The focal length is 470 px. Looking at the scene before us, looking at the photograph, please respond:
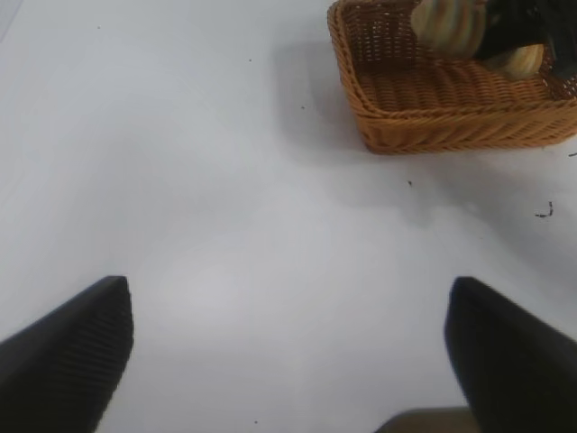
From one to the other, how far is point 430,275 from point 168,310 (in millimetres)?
221

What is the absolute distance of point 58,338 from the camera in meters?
0.088

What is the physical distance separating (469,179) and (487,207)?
0.119 ft

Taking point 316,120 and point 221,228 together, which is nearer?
point 221,228

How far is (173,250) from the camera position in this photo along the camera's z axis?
418 millimetres

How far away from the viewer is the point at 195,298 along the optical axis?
15.33 inches

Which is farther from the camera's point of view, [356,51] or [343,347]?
[356,51]

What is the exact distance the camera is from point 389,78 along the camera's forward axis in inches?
21.33

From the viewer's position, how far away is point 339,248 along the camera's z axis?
1.358ft

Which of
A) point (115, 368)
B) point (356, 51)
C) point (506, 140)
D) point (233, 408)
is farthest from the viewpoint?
point (356, 51)

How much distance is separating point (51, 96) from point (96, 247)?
228mm

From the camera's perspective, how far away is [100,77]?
56.3 centimetres

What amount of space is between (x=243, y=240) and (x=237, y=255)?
0.017 metres

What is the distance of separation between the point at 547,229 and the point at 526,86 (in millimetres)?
186

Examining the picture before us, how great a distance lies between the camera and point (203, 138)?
19.66 inches

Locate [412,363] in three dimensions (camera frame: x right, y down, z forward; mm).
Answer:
(89, 119, 353)

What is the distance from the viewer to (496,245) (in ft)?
1.355

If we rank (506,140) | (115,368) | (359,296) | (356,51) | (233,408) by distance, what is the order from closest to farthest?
(115,368)
(233,408)
(359,296)
(506,140)
(356,51)

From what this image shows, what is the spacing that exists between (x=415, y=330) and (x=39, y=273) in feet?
1.045

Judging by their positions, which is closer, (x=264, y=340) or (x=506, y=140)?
(x=264, y=340)

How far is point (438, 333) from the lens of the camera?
0.334m

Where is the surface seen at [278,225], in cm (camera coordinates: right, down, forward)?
(-1.5, 1.9, 43.1)

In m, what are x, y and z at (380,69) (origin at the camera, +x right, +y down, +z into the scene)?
(0.101, -0.159, 0.549)
